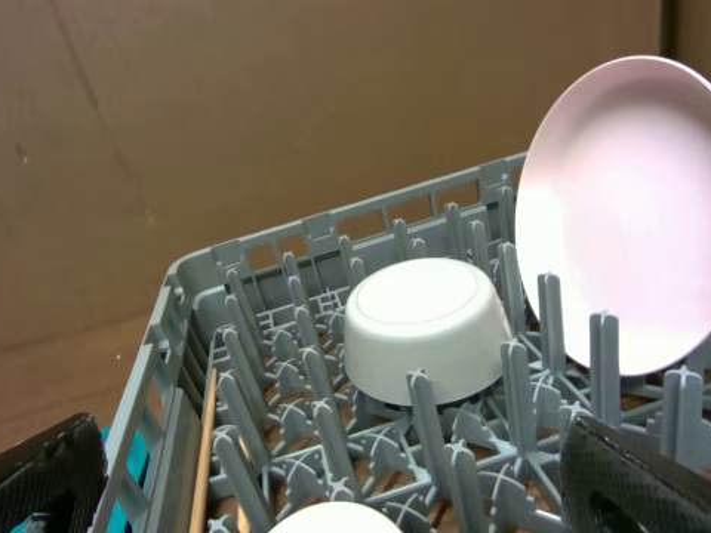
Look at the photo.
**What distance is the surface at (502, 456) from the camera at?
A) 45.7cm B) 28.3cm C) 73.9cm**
B

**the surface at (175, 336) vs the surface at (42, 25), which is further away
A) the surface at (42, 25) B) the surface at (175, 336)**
A

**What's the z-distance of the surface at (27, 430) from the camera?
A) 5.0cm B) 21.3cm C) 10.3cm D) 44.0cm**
D

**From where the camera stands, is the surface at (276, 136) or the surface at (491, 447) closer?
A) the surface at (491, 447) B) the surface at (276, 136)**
A

